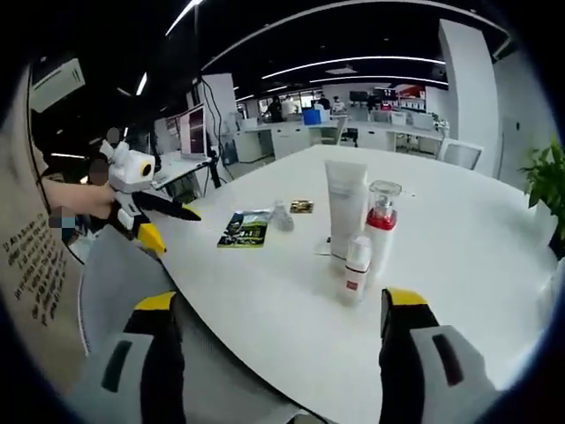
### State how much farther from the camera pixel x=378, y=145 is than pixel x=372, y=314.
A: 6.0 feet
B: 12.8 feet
A: 6.0 feet

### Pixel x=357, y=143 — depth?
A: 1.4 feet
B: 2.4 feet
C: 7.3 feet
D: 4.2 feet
C: 7.3 feet

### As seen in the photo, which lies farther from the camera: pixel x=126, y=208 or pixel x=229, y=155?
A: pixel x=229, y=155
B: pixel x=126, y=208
A: pixel x=229, y=155

